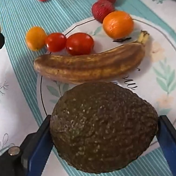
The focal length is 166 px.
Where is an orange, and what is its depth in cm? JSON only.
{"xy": [118, 24], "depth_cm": 20.0}
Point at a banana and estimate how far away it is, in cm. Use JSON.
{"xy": [89, 63], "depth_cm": 18.3}
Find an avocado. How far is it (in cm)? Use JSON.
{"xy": [104, 126], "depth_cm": 8.0}
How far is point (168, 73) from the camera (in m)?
0.20
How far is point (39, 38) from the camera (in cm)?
21.5
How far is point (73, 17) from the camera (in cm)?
24.7
